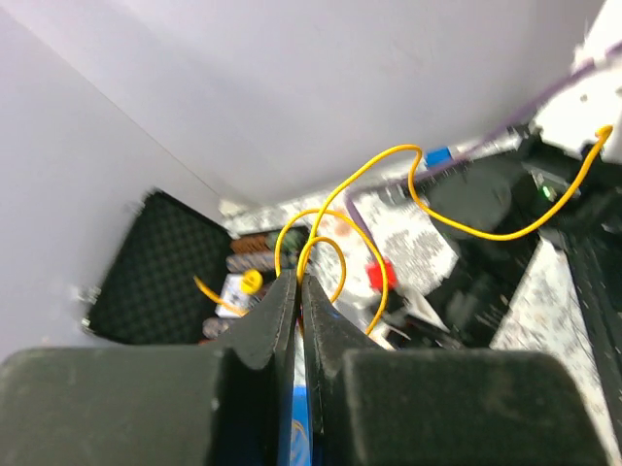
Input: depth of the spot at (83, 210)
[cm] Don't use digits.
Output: Sixty-nine centimetres.
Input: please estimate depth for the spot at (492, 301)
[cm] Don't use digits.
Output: Thirty centimetres.
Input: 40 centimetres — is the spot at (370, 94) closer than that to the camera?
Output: Nope.
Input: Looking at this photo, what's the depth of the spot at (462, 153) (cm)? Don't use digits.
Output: Seventy-one centimetres.
